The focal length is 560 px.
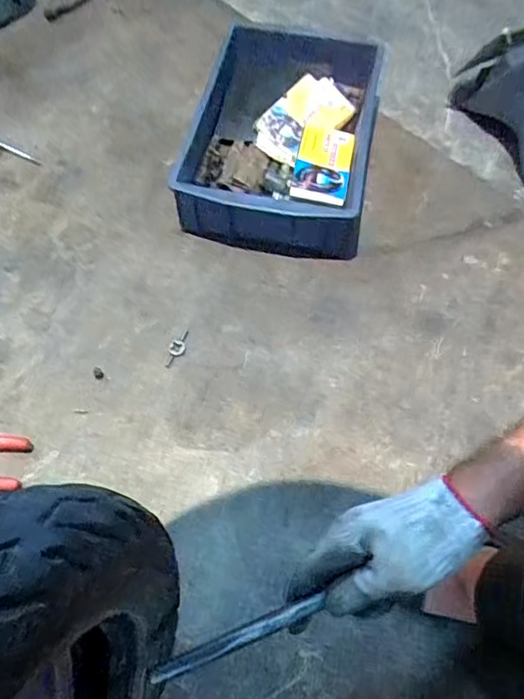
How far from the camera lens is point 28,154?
2.714 feet

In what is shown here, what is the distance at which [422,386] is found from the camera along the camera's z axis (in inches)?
25.74

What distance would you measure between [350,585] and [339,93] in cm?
72.2

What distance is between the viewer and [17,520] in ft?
0.806

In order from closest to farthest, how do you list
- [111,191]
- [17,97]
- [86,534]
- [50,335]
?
[86,534] → [50,335] → [111,191] → [17,97]

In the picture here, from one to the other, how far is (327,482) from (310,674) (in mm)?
175

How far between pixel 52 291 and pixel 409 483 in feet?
1.580

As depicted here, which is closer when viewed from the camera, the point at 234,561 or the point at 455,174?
the point at 234,561

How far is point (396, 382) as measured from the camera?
65.2 centimetres

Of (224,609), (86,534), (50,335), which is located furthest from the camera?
(50,335)

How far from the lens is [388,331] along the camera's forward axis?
0.683 m

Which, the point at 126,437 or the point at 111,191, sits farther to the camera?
the point at 111,191

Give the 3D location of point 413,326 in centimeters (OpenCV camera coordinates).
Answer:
(18.7, -2.8, 69.3)

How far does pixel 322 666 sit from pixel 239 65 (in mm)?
781

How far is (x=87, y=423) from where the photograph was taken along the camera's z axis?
61.7 centimetres

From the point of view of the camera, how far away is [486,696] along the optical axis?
494mm

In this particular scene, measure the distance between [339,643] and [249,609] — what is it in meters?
0.086

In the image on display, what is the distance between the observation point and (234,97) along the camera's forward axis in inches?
31.88

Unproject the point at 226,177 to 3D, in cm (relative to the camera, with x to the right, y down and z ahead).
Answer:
(-4.8, -23.2, 75.5)

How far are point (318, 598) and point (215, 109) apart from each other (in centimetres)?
65.2

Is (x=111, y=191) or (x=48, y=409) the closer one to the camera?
(x=48, y=409)

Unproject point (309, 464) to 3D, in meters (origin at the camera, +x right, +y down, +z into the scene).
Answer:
(0.050, 0.122, 0.595)

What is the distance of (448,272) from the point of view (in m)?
0.748
